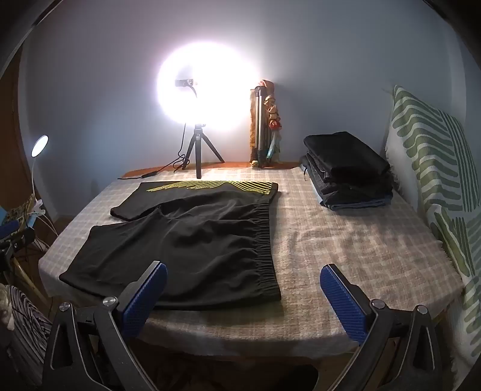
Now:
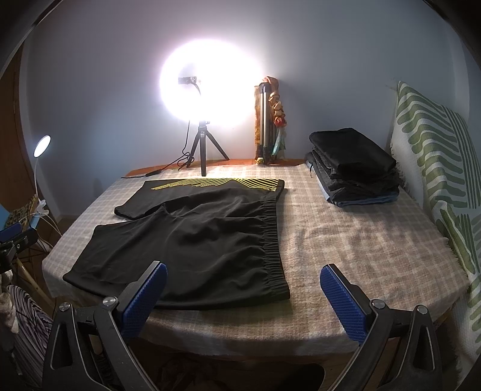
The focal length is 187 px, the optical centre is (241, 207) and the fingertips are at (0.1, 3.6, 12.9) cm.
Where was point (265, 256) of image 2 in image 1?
[257, 258]
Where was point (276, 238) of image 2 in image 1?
[268, 241]
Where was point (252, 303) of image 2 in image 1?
[244, 304]
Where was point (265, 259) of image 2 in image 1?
[257, 261]
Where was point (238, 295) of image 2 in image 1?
[231, 296]
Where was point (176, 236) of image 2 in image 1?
[171, 237]
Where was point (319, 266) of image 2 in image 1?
[311, 268]
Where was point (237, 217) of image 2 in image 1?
[230, 220]
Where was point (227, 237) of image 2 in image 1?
[221, 240]
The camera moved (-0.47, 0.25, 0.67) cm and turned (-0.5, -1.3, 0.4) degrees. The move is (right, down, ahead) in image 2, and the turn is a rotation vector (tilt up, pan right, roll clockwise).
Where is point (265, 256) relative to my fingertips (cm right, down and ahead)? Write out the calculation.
In image 1: (257, 258)
Lens distortion: small
Without the rotation = (257, 258) rotated by (0.5, 1.3, -0.4) degrees = (262, 256)
Disparity in x = 262 − 265 = -3 px, too small to triangulate
Depth ≈ 30.8 cm
Right of the camera ≈ 4.1 cm
Down from the camera ≈ 8.2 cm
From the fingertips = (right, down, depth) − fingertips = (4.1, 8.2, 30.8) − (0.1, 3.6, 12.9) = (4.0, 4.6, 17.9) cm
Between the fingers? no
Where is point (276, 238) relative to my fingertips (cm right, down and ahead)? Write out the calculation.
In image 1: (268, 241)
Lens distortion: small
Without the rotation = (268, 241) rotated by (0.5, 1.3, -0.4) degrees = (273, 239)
Disparity in x = 273 − 276 = -3 px, too small to triangulate
Depth ≈ 33.6 cm
Right of the camera ≈ 6.4 cm
Down from the camera ≈ 5.7 cm
From the fingertips = (right, down, depth) − fingertips = (6.4, 5.7, 33.6) − (0.1, 3.6, 12.9) = (6.3, 2.1, 20.7) cm
Between the fingers? no
